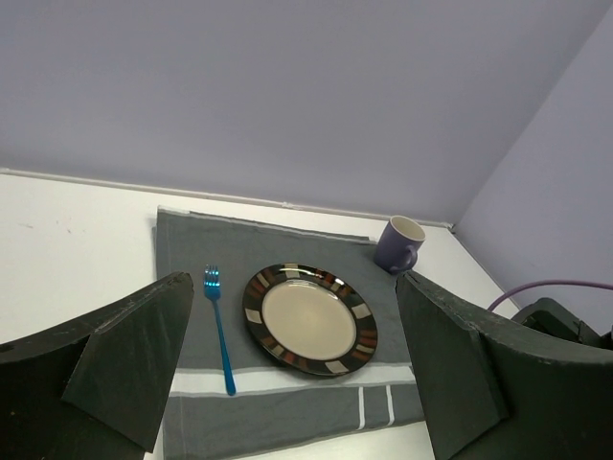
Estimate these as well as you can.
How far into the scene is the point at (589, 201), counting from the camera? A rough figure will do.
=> roughly 80 centimeters
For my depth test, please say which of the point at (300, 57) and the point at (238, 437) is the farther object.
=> the point at (300, 57)
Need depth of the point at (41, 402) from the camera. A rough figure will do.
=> roughly 7 centimeters
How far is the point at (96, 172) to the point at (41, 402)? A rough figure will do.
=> roughly 74 centimeters
